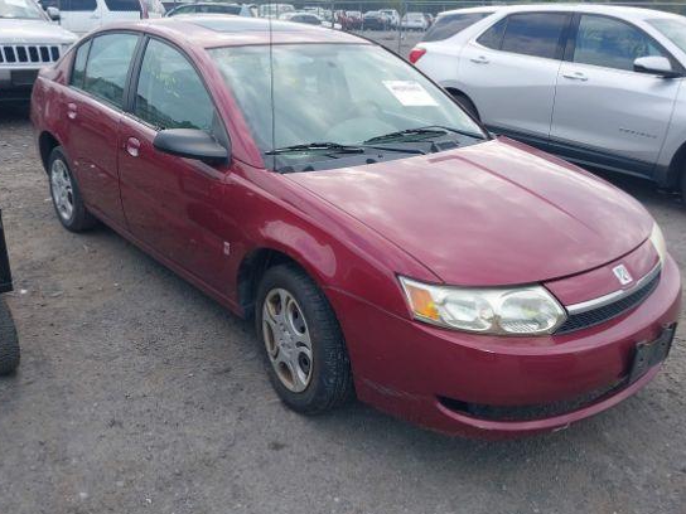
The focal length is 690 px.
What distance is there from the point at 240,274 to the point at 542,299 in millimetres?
1446

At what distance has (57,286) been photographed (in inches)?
170

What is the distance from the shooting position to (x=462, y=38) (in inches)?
295

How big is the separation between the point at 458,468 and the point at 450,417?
376 millimetres

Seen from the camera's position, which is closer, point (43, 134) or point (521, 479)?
point (521, 479)

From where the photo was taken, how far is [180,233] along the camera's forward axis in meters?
3.65

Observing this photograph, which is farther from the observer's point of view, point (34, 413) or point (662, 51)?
point (662, 51)

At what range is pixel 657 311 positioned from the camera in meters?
2.74

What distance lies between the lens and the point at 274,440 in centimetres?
291

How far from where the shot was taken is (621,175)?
7045mm

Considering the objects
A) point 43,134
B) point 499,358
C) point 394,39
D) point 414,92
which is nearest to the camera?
point 499,358

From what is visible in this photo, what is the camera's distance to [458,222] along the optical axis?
107 inches

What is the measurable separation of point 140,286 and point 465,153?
2.20 meters

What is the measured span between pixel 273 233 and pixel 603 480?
1.65 metres

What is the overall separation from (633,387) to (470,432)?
732 mm

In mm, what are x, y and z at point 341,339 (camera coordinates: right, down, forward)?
(-7, 328, 2744)

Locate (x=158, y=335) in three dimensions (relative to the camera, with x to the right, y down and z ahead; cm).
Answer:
(-100, 43, 375)

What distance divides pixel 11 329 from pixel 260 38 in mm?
1984

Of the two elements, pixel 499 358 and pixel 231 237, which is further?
pixel 231 237

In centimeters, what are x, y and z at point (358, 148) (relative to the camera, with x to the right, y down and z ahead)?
(8, -53, 332)

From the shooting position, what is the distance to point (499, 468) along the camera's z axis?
9.08ft

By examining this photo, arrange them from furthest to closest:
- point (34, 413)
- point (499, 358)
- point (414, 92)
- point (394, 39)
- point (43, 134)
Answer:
point (394, 39), point (43, 134), point (414, 92), point (34, 413), point (499, 358)

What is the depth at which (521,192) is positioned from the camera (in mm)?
3061
